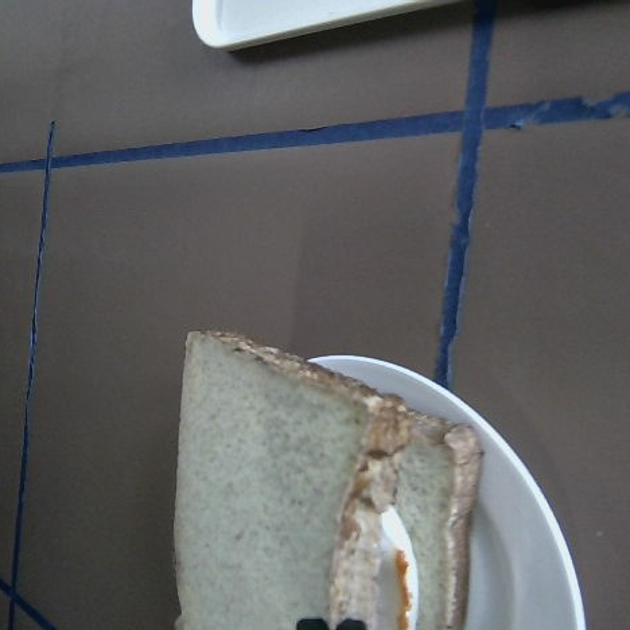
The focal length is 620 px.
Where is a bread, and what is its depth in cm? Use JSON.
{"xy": [290, 450], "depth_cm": 16.9}
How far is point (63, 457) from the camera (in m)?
0.524
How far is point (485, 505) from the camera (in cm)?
25.2
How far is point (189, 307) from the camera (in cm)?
41.9
